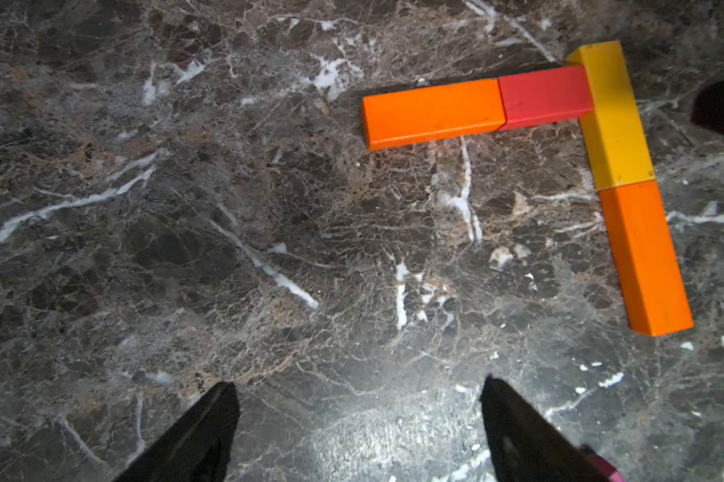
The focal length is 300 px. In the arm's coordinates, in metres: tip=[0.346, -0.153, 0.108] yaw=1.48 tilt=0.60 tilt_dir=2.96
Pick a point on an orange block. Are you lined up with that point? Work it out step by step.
Orange block: pixel (635, 219)
Where the gripper would land, going straight down: (346, 331)
Gap right in the picture ≈ 0.186 m
Gap up in the picture ≈ 0.065 m
Picture right, in the arm's axes = (cos(yaw), sin(yaw)) = (cos(1.48), sin(1.48)) = (0.091, 0.996)
Picture up, in the arm's axes = (-sin(yaw), cos(yaw)) = (-0.996, 0.091)
Move = gap right · picture right + gap up · picture up = 0.186 · (0.091, 0.996) + 0.065 · (-0.996, 0.091) = (-0.048, 0.191) m
Goal = tip + move = (0.346, -0.153) + (-0.048, 0.191) = (0.298, 0.038) m
Distance to move = √((-0.048)² + 0.191²) = 0.197 m
Lined up (within 0.02 m)? 0.197 ≥ 0.02, so no
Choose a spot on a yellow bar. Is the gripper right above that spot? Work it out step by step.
Yellow bar: pixel (612, 127)
Where the gripper would land, going straight down: (346, 331)
Gap right in the picture ≈ 0.174 m
Gap up in the picture ≈ 0.121 m
Picture right, in the arm's axes = (cos(yaw), sin(yaw)) = (cos(1.48), sin(1.48)) = (0.091, 0.996)
Picture up, in the arm's axes = (-sin(yaw), cos(yaw)) = (-0.996, 0.091)
Move = gap right · picture right + gap up · picture up = 0.174 · (0.091, 0.996) + 0.121 · (-0.996, 0.091) = (-0.105, 0.184) m
Goal = tip + move = (0.346, -0.153) + (-0.105, 0.184) = (0.241, 0.031) m
Distance to move = √((-0.105)² + 0.184²) = 0.212 m
Lined up (within 0.02 m)? 0.212 ≥ 0.02, so no
